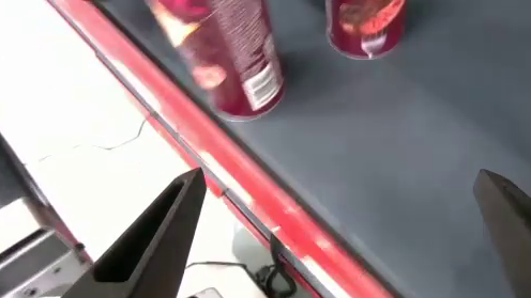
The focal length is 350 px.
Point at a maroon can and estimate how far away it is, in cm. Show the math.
Position in the image: (366, 21)
Edge pixels: (328, 29), (404, 29)
Size in the image = 404 - 328 = 76 px
Actual size ≈ 6.0 cm
Depth = focal length · actual size / size in the image = 350 · 6.0 / 76 = 27.6 cm
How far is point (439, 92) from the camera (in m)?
0.278
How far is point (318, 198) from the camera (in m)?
0.252
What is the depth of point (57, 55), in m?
1.468
